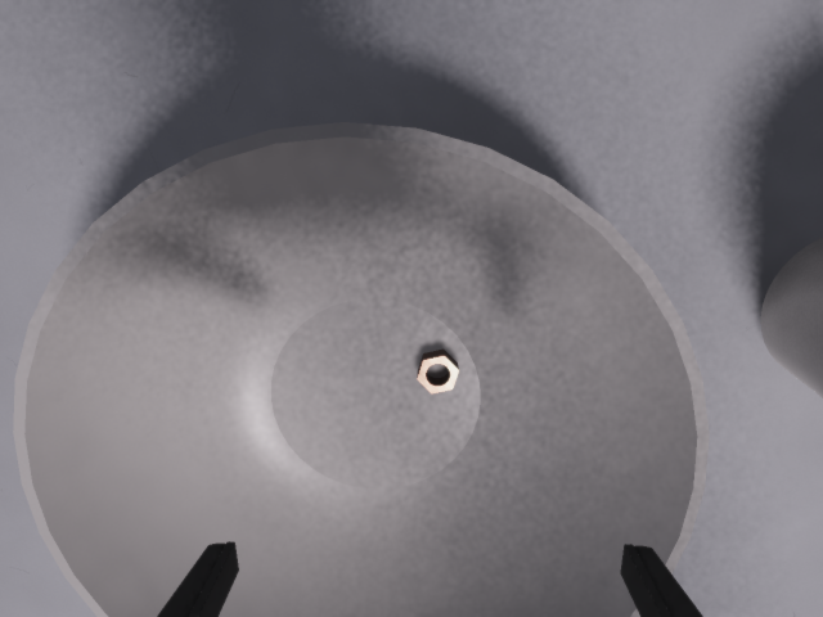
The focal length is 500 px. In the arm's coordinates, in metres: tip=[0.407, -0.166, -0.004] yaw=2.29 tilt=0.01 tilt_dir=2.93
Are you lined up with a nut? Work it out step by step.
Nut: at (437, 382)
Spot straight below the gripper: (424, 383)
Offset right in the picture ~ 0.004 m
Offset up in the picture ~ 0.002 m
Picture right, in the arm's axes = (cos(yaw), sin(yaw)) = (cos(2.29), sin(2.29)) = (-0.659, 0.752)
Picture up, in the arm's axes = (-sin(yaw), cos(yaw)) = (-0.752, -0.659)
Move = offset right * picture right + offset up * picture up = 0.004 * (-0.659, 0.752) + 0.002 * (-0.752, -0.659) = (-0.004, 0.002) m
Goal = tip + move = (0.407, -0.166) + (-0.004, 0.002) = (0.403, -0.164) m
Length of the move = sqrt((-0.004)**2 + 0.002**2) = 0.004 m
Lined up (within 0.02 m)? 0.004 < 0.02, so yes
